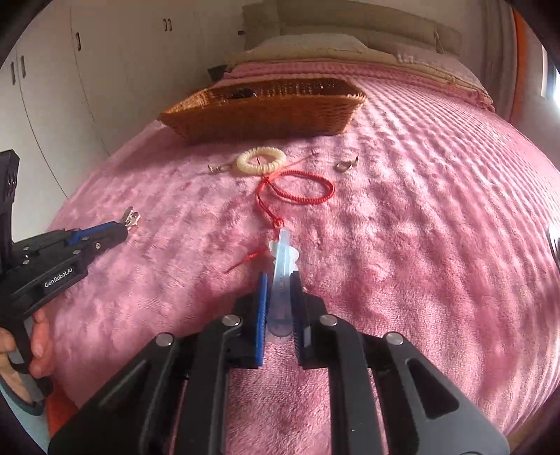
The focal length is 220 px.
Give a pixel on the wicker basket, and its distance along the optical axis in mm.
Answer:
(262,115), 239 mm

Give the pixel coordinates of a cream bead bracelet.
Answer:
(260, 161)

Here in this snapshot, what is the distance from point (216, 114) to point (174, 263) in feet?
0.624

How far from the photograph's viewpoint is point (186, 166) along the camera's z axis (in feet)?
0.810

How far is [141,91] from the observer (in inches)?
38.36

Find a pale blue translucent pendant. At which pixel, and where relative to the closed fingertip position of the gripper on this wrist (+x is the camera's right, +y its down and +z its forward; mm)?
[281,266], offset (1, -14, -2)

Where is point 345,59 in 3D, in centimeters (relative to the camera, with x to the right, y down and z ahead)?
(36.2, -91.7, 87.1)

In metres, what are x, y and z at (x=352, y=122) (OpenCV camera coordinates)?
(0.118, -0.167, 0.300)

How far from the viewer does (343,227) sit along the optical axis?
159 millimetres

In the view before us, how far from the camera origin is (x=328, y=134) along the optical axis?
0.262 m

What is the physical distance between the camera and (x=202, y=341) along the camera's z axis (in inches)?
2.67

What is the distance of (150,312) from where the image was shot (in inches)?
4.74

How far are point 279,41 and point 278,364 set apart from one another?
1455mm

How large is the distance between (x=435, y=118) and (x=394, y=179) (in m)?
0.346

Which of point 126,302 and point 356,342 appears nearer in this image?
point 356,342

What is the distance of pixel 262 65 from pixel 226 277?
3.808 feet

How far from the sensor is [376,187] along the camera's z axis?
0.187 meters

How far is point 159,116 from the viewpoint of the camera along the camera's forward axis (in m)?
0.243

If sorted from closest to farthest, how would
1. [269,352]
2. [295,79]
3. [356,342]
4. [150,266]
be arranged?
1. [356,342]
2. [269,352]
3. [150,266]
4. [295,79]

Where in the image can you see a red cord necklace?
(297, 189)

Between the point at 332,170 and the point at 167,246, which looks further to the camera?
the point at 332,170
